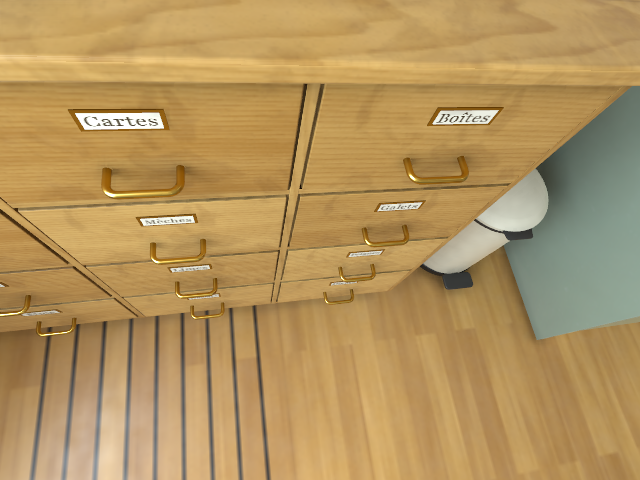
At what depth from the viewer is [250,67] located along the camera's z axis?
0.892ft

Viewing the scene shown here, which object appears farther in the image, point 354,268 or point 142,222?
point 354,268

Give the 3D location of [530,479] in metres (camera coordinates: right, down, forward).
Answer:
(0.569, 0.647, 1.034)

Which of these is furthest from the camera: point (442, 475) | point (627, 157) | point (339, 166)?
point (442, 475)

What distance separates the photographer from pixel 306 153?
41.2 cm

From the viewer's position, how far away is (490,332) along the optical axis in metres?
1.183

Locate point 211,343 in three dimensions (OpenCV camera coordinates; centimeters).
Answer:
(-29.6, 28.2, 104.4)

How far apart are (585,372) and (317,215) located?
1126 millimetres

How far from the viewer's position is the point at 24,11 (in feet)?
0.835

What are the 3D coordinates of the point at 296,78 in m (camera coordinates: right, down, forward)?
(-0.018, -0.121, 0.287)

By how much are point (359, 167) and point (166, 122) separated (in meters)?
0.215

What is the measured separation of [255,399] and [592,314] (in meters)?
0.907

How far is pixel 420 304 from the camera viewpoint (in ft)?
3.884

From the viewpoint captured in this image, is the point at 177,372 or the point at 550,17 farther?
the point at 177,372

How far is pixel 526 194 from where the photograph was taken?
3.029ft

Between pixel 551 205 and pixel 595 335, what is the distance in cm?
48.4

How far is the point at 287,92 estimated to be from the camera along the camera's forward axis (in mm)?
323

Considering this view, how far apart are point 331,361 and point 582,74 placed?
35.80 inches

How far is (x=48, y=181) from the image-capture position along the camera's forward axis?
15.26 inches

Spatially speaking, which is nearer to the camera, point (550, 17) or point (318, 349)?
point (550, 17)

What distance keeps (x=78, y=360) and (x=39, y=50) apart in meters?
0.957

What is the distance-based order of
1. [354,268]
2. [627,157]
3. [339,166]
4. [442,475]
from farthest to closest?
[442,475]
[627,157]
[354,268]
[339,166]

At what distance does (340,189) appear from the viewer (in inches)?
19.58
